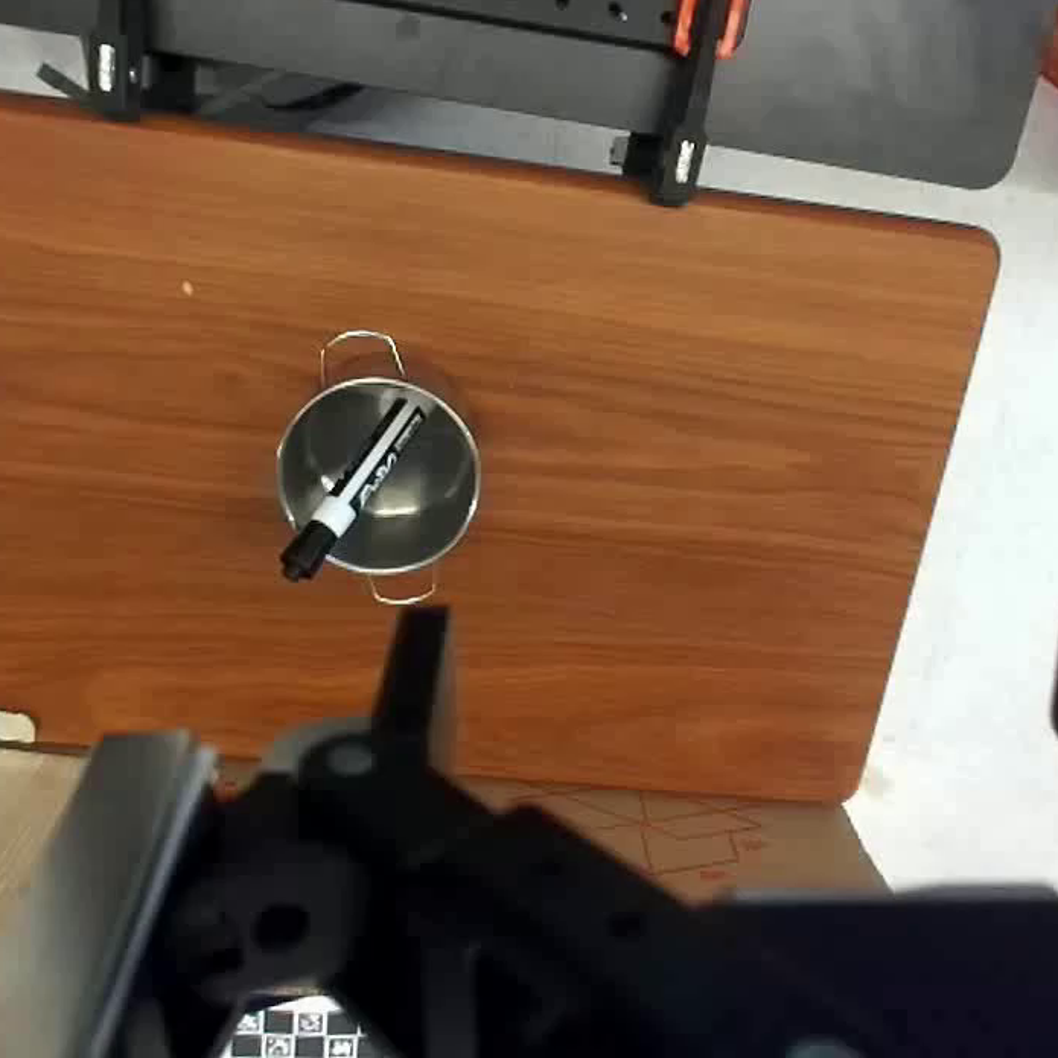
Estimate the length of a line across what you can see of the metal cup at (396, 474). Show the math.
Physical span: about 9.8 cm
Edge pixels: (292, 420), (474, 515)
Span in the image = sqrt((474 - 292)^2 + (515 - 420)^2) = 205 px
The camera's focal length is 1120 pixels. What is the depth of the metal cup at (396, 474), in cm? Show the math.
Distance from the camera = focal length * physical span / span in the image = 1120 * 9.8 / 205 = 53.5 cm
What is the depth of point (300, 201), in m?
0.533
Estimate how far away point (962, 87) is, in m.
0.544
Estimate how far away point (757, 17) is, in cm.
52.4
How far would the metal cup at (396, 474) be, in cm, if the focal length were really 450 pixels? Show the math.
Distance from the camera = focal length * physical span / span in the image = 450 * 9.8 / 205 = 21.5 cm
